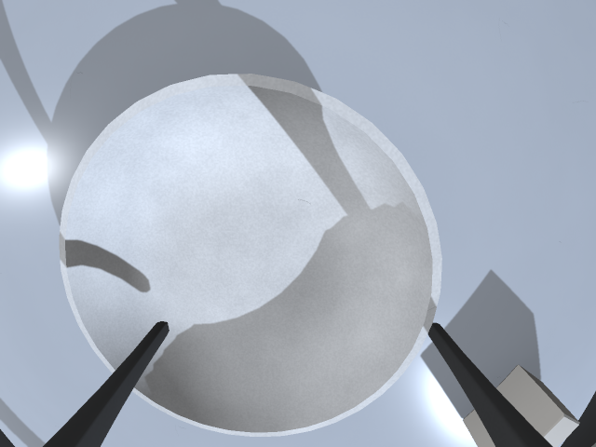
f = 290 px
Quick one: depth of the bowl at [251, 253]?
3.8 inches.
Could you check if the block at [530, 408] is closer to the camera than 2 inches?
No.
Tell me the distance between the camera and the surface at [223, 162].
3.4 inches.
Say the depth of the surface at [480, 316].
4.3 inches.
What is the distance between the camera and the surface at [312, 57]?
3.4 inches.
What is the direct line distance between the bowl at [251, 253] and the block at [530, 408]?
6.4 inches.
